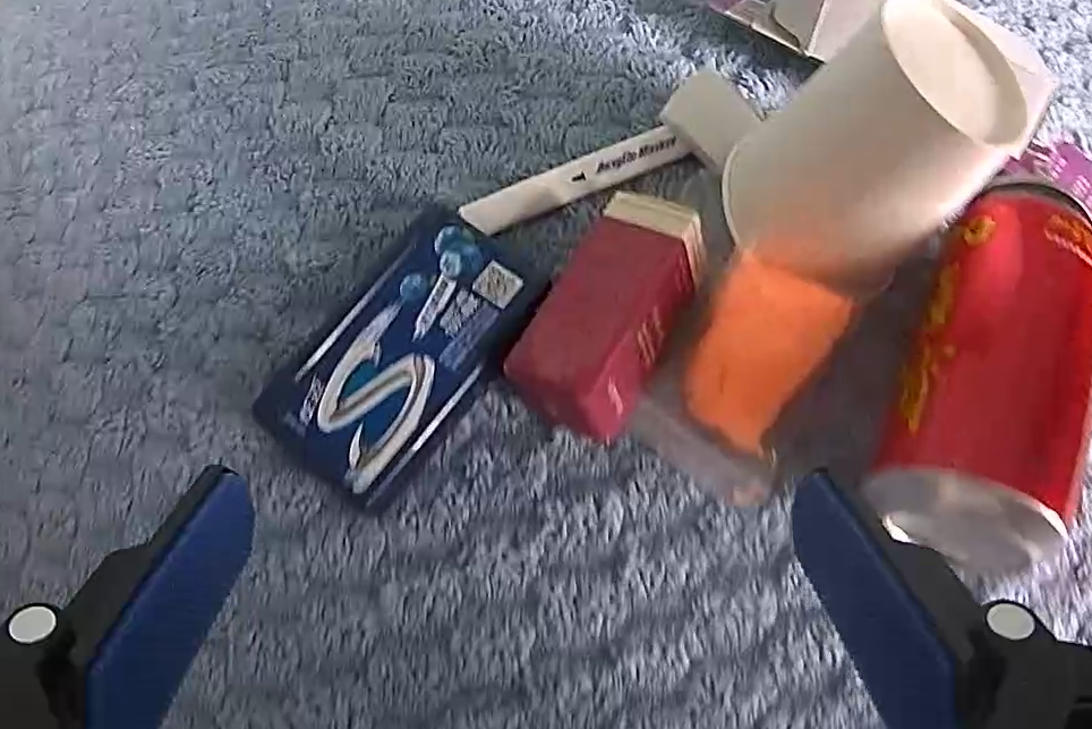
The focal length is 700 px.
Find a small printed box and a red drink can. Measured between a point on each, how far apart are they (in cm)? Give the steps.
Small printed box: at (365, 401), depth ≈ 19.8 cm
Red drink can: at (988, 433), depth ≈ 14.8 cm
Gap in the image plane ≈ 16.5 cm
Depth gap = 19.8 − 14.8 = 5.0 cm
Distance = √(gap in the image plane² + depth gap²) = √(16.5² + 5.0²) = 17.2 cm
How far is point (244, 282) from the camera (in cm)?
24.8
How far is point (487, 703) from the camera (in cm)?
18.0
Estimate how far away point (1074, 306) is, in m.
0.157
